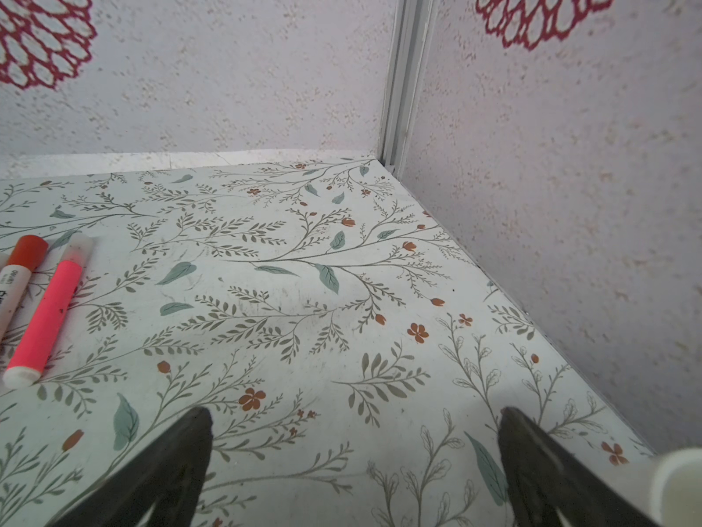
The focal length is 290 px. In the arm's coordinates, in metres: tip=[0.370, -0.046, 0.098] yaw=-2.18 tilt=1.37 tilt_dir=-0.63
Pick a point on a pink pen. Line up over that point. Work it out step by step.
Pink pen: pixel (24, 370)
Going straight down, the gripper lands at: (343, 510)
Error right in the image ~ -0.188 m
Error up in the image ~ 0.055 m
Image right, in the arm's axes = (cos(yaw), sin(yaw)) = (cos(-2.18), sin(-2.18)) = (-0.572, -0.820)
Image up, in the arm's axes = (-sin(yaw), cos(yaw)) = (0.820, -0.572)
Move = error right * image right + error up * image up = -0.188 * (-0.572, -0.820) + 0.055 * (0.820, -0.572) = (0.153, 0.123) m
Goal = tip + move = (0.370, -0.046) + (0.153, 0.123) = (0.523, 0.077) m
Length of the move = sqrt(0.153**2 + 0.123**2) = 0.196 m
Lined up before the move (within 0.02 m)? 0.196 >= 0.02, so no
